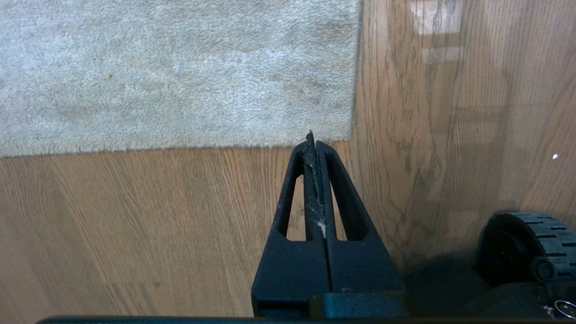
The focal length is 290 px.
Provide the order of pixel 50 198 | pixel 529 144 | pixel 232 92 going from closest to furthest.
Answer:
pixel 232 92
pixel 529 144
pixel 50 198

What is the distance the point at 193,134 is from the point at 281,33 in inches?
7.46

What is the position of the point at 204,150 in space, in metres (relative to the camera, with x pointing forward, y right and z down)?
(0.455, -0.131, -0.027)

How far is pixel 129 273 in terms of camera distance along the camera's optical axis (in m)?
0.573

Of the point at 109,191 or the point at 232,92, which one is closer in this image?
the point at 232,92

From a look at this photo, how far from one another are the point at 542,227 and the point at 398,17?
13.62 inches

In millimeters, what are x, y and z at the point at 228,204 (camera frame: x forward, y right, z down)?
(497, -102, 63)

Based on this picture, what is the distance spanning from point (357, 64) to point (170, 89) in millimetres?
262

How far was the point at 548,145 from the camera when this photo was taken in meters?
0.436

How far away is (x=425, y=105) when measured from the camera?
0.417m

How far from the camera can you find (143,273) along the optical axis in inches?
22.51

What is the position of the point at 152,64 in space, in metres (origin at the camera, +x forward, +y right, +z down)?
(0.395, -0.185, -0.141)

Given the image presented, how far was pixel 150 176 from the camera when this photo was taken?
18.87 inches

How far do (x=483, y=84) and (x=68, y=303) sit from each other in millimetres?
868

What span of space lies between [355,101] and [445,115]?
5.28 inches

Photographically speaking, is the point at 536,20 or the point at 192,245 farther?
the point at 192,245

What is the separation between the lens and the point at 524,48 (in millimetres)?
382

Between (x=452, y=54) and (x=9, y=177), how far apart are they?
0.719 m

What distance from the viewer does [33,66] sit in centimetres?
40.4

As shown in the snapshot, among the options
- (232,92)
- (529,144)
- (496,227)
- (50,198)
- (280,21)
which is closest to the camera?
(280,21)

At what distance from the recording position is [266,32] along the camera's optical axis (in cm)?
37.1

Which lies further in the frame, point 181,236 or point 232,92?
point 181,236

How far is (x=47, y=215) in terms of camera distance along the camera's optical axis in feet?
1.715
